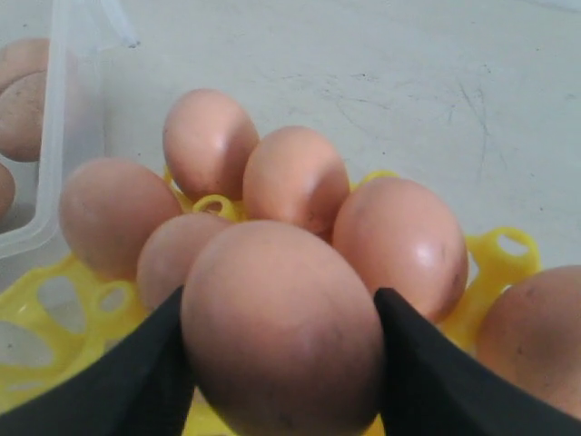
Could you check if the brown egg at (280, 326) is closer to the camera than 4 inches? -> Yes
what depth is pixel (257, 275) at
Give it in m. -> 0.084 meters
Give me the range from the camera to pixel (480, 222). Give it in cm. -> 20.8 centimeters
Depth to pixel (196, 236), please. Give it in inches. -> 5.4 inches
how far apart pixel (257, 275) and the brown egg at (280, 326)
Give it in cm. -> 1.0 centimeters
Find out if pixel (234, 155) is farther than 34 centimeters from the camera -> No
